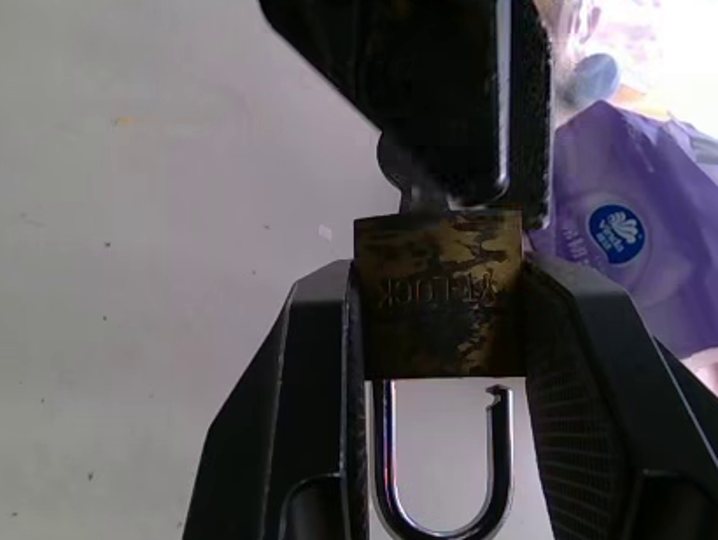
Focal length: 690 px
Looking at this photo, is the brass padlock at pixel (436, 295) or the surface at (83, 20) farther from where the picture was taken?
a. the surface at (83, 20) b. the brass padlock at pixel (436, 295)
a.
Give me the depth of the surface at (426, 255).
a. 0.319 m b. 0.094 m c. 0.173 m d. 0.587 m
b.
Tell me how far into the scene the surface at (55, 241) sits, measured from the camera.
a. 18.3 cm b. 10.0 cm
a.
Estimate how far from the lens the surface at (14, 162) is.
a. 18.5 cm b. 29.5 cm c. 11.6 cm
a.
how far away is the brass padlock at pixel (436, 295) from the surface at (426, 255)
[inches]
0.2 in
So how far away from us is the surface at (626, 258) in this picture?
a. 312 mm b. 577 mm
a.
